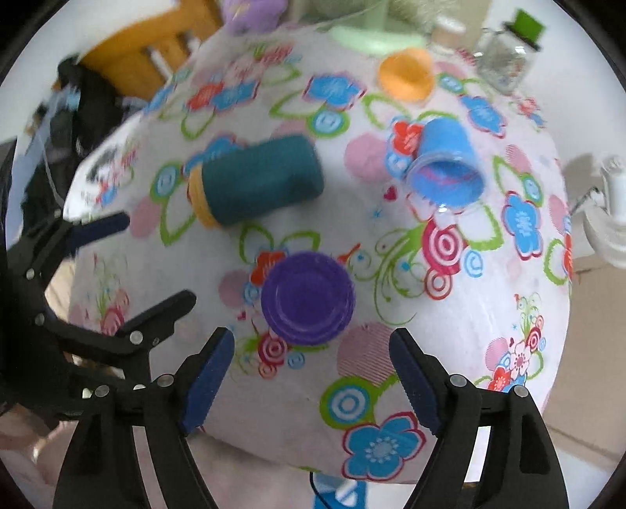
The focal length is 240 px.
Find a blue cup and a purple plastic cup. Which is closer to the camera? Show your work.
Blue cup: pixel (446, 174), depth ≈ 21.1 cm
Purple plastic cup: pixel (307, 294), depth ≈ 13.4 cm
Compare the depths: 13.4 < 21.1
Closer: purple plastic cup
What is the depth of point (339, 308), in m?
0.130
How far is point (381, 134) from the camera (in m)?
0.232
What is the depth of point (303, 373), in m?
0.201
